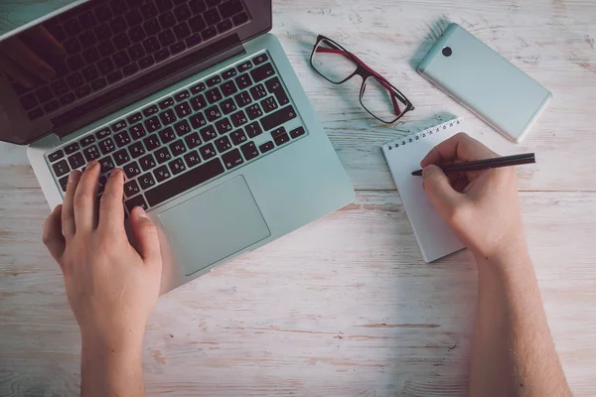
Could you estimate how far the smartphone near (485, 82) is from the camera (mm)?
872 millimetres, roughly.

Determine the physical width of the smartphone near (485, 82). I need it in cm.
I'd put it at 7.0 centimetres.

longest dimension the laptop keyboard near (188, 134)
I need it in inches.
About 10.6 inches, I think.

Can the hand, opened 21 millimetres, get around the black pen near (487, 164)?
yep

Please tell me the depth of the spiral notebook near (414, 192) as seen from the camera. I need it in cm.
Somewhere near 86.8 centimetres.

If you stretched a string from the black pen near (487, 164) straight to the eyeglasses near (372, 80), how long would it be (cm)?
~17.3 centimetres

